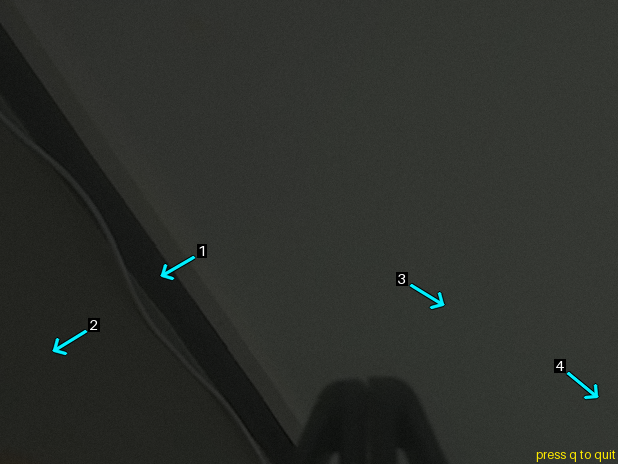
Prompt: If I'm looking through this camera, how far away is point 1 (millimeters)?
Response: 856mm

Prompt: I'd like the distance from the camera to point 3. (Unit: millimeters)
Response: 794mm

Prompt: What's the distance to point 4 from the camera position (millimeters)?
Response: 791mm

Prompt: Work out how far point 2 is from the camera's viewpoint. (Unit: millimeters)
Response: 714mm

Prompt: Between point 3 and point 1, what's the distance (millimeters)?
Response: 305mm

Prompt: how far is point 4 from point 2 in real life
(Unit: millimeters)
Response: 551mm

